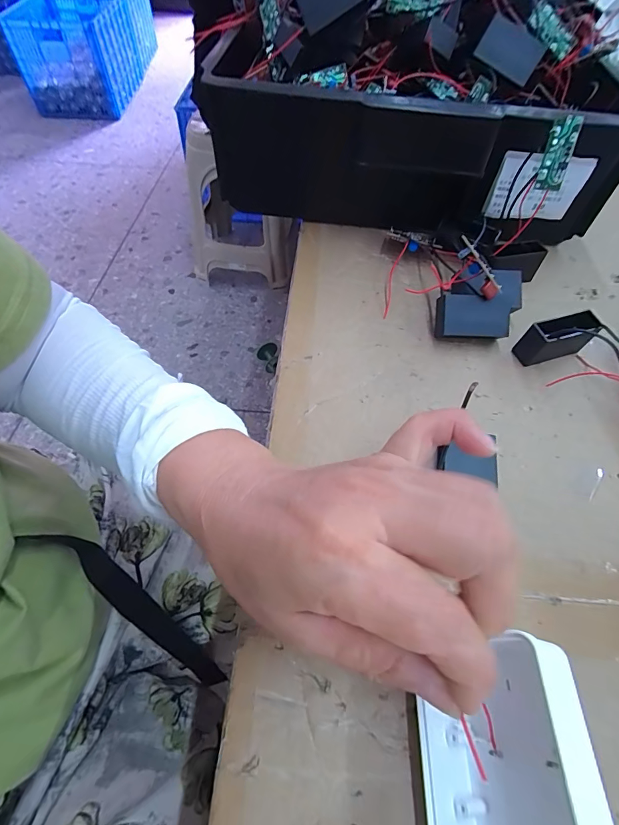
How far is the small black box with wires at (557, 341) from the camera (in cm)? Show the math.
Edges: (512, 350), (602, 325)
Physical size ≈ 6.5 cm
Apparent size = √((602 - 512)² + (350 - 325)²) = 93 px
Focal length ≈ 400 px
Distance = focal length · physical size / apparent size = 400 · 6.5 / 93 = 28.0 cm
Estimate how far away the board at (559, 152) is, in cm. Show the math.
Edges: (571, 113), (544, 191)
Physical size ≈ 5.3 cm
Apparent size = √((571 - 544)² + (191 - 113)²) = 83 px
Distance = focal length · physical size / apparent size = 400 · 5.3 / 83 = 25.5 cm
